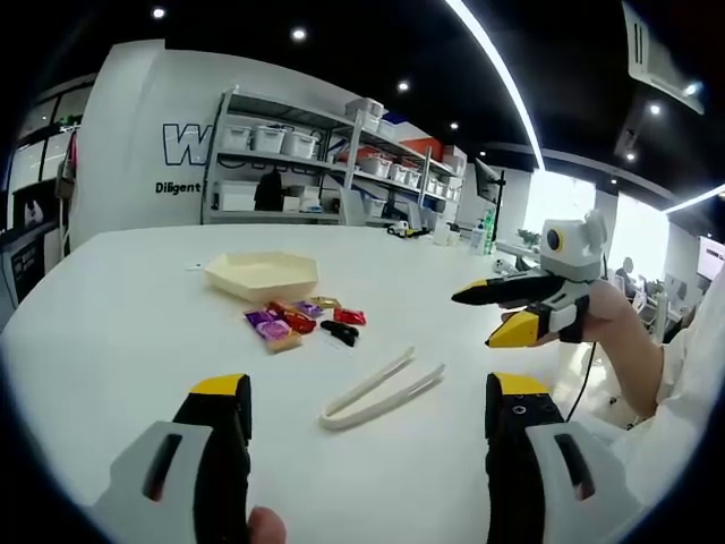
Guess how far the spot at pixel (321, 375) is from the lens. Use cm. about 21.3 cm
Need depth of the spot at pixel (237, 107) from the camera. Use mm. about 1700 mm
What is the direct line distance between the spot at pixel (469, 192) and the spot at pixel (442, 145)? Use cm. about 120.6 cm
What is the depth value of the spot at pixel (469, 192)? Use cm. about 482.5 cm
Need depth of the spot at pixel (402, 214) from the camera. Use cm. about 395.2 cm
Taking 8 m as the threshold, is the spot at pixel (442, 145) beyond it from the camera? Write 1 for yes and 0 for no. 0
